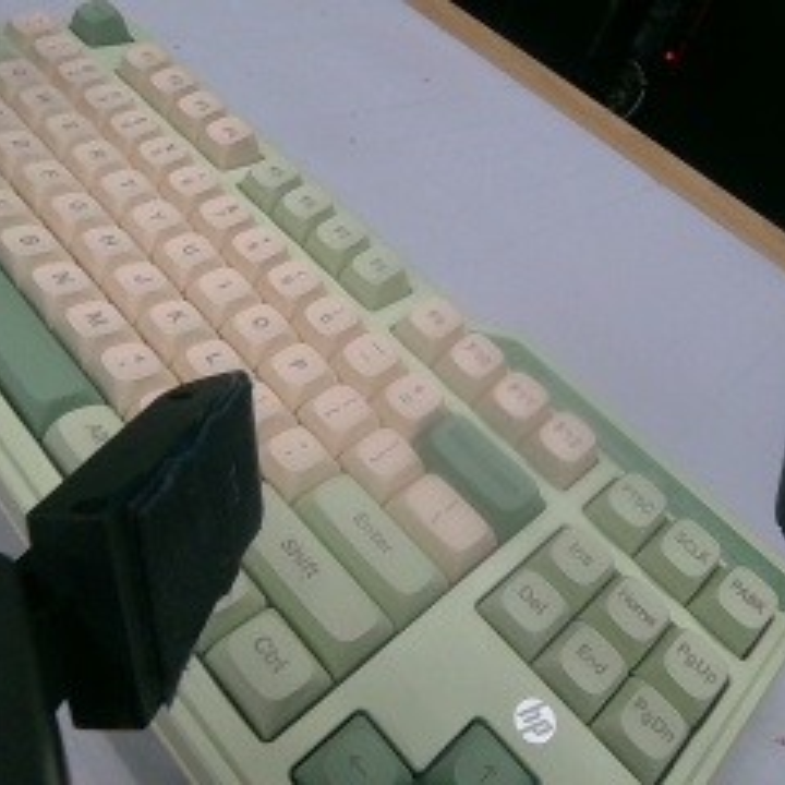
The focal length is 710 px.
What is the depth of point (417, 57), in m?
0.460
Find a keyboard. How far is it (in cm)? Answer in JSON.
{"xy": [505, 616], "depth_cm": 17.3}
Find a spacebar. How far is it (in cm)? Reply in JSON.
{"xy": [37, 377], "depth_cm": 18.0}
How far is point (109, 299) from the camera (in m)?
0.210
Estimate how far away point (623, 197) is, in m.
0.413
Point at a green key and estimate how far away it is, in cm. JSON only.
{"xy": [462, 456], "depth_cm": 19.7}
